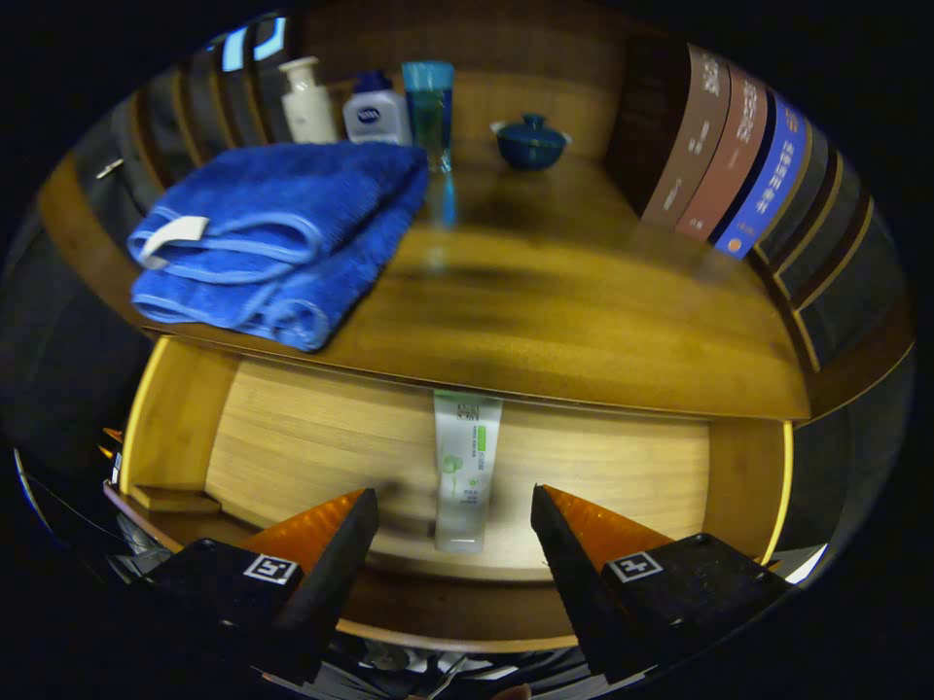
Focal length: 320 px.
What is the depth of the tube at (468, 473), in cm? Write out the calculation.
Physical size ~ 3.7 cm
Edges: (436, 469), (493, 476)
Size in pixels = sqrt((493 - 436)**2 + (476 - 469)**2) = 57 px
Depth = focal length * physical size / size in pixels = 320 * 3.7 / 57 = 20.8 cm
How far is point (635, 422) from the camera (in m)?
0.218
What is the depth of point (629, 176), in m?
0.220
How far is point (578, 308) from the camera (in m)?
0.165
